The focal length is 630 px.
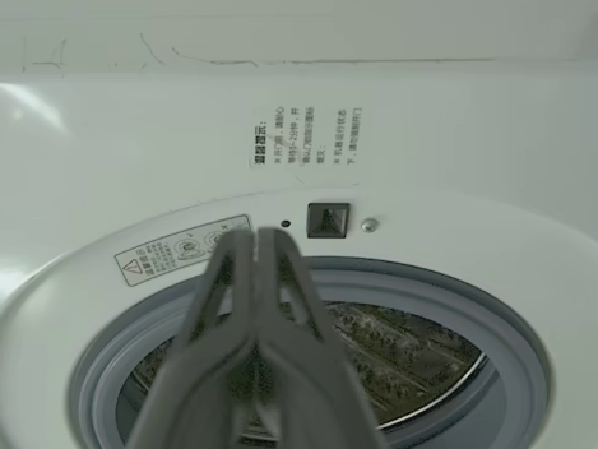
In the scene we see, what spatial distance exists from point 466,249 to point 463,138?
0.09m

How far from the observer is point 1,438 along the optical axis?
458mm

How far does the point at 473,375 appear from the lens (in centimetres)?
56.9

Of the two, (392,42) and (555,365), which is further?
(555,365)

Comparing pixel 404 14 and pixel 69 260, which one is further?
pixel 69 260

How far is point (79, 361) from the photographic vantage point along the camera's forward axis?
0.41m

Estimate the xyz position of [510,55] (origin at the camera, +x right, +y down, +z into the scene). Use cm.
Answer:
(9.0, -7.3, 27.5)

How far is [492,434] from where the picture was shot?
1.640 feet

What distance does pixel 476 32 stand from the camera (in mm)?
294

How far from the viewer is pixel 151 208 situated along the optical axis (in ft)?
1.01

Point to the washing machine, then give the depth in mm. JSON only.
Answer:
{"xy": [584, 89], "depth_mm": 281}

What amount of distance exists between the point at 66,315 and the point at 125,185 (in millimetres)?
126

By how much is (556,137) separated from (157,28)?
7.49 inches

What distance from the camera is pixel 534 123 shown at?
0.29 metres

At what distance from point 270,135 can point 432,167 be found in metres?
0.08

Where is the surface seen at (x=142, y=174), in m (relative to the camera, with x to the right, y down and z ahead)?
(-0.075, -0.025, 0.294)

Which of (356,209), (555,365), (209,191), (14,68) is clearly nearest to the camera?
(14,68)

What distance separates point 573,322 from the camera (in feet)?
1.35
